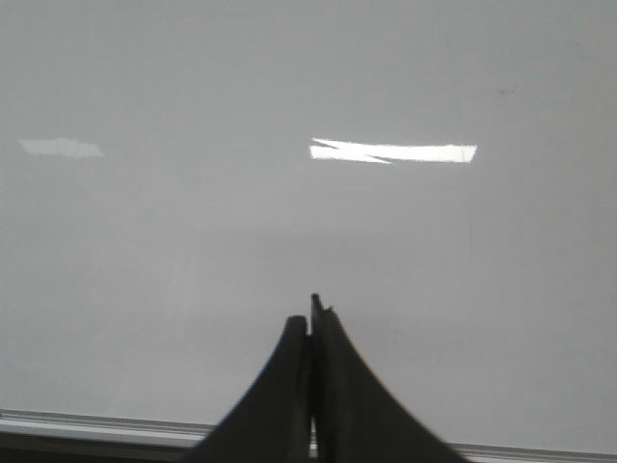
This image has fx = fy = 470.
The camera sees the surface at (385, 134) at a depth of 331 mm.
Relative to the camera, the surface at (554, 17) sits at a depth of 315 mm.
Measured from the camera, the surface at (460, 110) is 325 mm away.
The Euclidean distance from the surface at (30, 154) to the surface at (286, 283) measures 215 mm.
The estimated depth of the surface at (79, 446) from the camera is 381 mm.
Measured from the camera, the surface at (30, 154) is 358 mm away.
As the crow flies, the surface at (554, 17) to the surface at (460, 110) is 83 mm.
